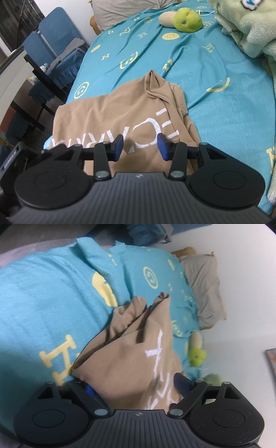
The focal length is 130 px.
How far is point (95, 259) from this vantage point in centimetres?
16.5

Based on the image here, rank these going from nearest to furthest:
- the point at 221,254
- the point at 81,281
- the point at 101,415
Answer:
the point at 101,415, the point at 81,281, the point at 221,254

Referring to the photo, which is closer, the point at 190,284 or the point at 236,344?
the point at 190,284

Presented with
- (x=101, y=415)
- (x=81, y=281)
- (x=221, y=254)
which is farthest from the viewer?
(x=221, y=254)

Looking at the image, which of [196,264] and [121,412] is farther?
[196,264]

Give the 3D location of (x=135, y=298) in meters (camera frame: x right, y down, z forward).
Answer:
(-0.005, -0.072, 0.194)

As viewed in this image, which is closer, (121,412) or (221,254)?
(121,412)

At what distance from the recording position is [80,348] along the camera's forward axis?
0.14 metres

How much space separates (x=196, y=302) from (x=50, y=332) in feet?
3.67

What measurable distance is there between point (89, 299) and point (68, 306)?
0.03m

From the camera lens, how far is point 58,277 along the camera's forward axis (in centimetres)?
12.3

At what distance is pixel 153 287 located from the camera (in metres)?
0.35

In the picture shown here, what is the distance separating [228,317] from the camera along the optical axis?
1.17 metres

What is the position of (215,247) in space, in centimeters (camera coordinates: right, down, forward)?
(72.5, -92.3, 79.1)

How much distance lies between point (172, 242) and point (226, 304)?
843mm

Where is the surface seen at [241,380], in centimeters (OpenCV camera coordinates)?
(92.7, 32.8, 85.6)

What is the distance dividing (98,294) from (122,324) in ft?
0.20

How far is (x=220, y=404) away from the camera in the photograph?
0.06 metres

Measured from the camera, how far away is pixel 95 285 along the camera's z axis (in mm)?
169

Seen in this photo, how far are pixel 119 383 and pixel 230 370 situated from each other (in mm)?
1307

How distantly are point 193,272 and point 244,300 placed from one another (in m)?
0.70

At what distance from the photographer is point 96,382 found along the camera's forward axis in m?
0.10

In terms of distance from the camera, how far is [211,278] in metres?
0.87
